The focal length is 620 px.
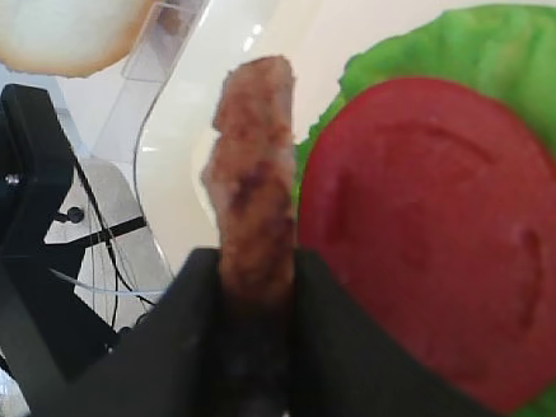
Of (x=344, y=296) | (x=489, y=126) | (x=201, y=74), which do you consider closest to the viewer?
(x=344, y=296)

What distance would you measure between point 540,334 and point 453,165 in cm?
4.1

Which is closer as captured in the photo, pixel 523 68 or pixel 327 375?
pixel 327 375

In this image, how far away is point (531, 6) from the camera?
144 millimetres

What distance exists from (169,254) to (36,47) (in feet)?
0.381

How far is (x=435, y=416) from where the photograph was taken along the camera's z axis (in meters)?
0.067

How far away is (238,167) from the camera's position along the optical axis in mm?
99

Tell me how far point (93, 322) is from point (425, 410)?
0.433 meters

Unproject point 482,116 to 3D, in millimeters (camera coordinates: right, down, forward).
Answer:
(46, -21, 142)

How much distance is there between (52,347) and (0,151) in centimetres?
14.0

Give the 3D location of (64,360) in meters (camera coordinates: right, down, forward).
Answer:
(-0.147, 0.104, 0.433)

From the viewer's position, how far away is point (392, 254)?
6.34 inches

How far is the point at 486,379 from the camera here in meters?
0.143

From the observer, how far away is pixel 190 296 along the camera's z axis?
97 mm

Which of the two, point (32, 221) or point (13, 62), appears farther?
point (32, 221)

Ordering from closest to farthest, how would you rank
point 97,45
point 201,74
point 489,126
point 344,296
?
point 344,296, point 489,126, point 201,74, point 97,45

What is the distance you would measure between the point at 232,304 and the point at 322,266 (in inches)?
0.73

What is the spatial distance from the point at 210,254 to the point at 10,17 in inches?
7.95

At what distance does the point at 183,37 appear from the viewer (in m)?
0.276

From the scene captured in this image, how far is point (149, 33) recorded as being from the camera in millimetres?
290

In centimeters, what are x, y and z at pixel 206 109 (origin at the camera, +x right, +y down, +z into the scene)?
(-3.1, -4.3, 27.0)

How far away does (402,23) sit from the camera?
0.196 meters

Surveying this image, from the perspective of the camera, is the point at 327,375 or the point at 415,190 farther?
the point at 415,190
